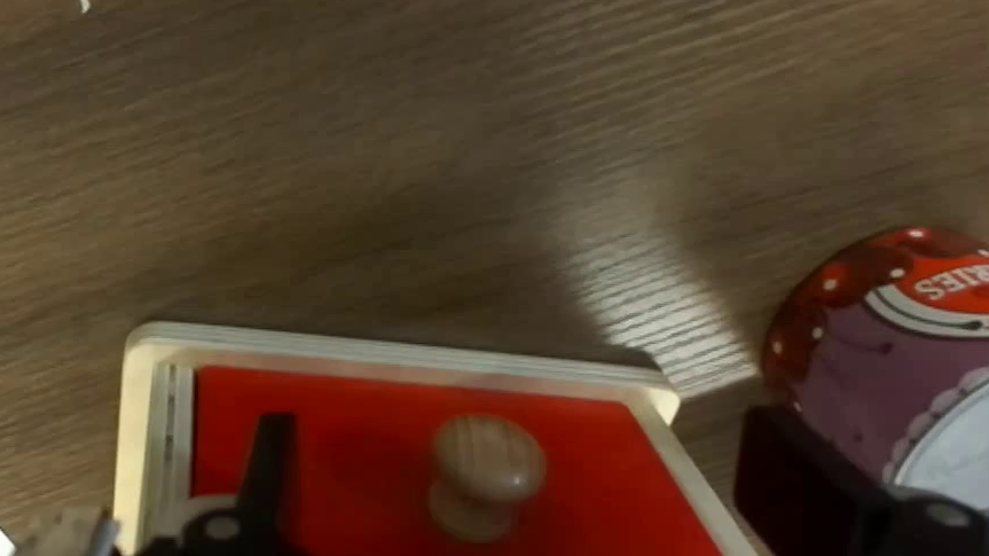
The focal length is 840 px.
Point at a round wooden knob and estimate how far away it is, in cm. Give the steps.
Pixel: (487, 467)
Edges: (481, 543), (493, 416)
Size in pixels = √((493 - 481)² + (543 - 416)²) = 128 px
True size ≈ 2.6 cm
Depth = focal length × true size / size in pixels = 840 × 2.6 / 128 = 17.1 cm
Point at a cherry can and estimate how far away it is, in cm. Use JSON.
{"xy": [933, 338], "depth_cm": 17.7}
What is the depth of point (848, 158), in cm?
20.1
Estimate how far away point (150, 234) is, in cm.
19.3
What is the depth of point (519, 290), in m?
0.213
